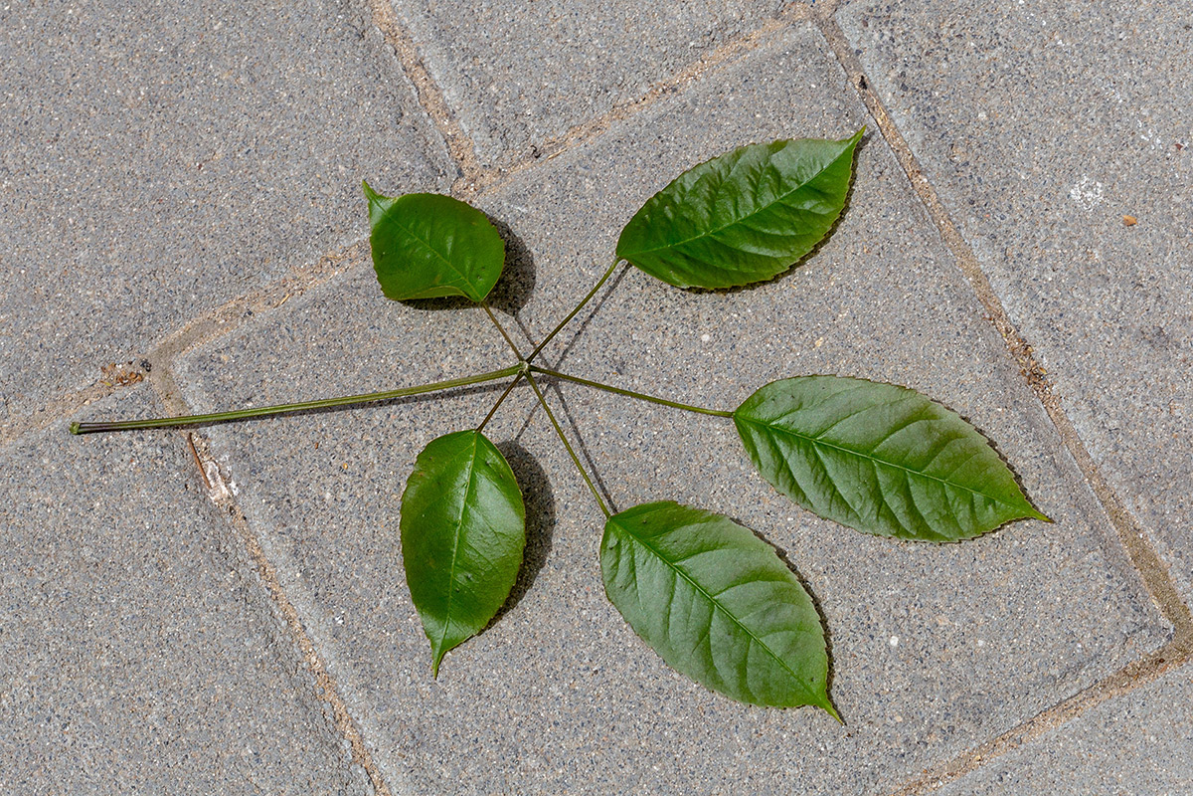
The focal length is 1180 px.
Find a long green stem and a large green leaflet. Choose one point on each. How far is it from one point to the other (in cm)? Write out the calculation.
Long green stem: at (292, 407), depth ~ 34.6 cm
Large green leaflet: at (879, 460), depth ~ 32.3 cm
Offset in the image plane ~ 16.7 cm
Depth offset = 34.6 - 32.3 = 2.3 cm
Total distance = sqrt(offset in the image plane**2 + depth offset**2) = sqrt(16.7**2 + 2.3**2) = 16.9 cm
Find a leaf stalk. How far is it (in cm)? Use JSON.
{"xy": [632, 394], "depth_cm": 33.9}
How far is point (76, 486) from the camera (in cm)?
35.5
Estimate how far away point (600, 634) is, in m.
0.344
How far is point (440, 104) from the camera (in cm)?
36.2
